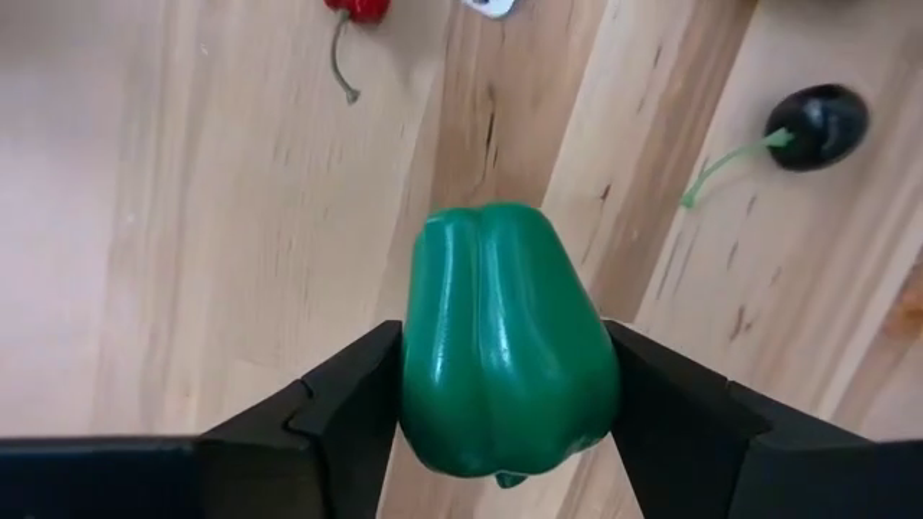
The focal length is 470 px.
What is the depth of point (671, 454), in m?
0.074
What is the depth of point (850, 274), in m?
0.163
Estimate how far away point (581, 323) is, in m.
0.087
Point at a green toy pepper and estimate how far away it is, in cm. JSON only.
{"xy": [504, 289], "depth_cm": 8.6}
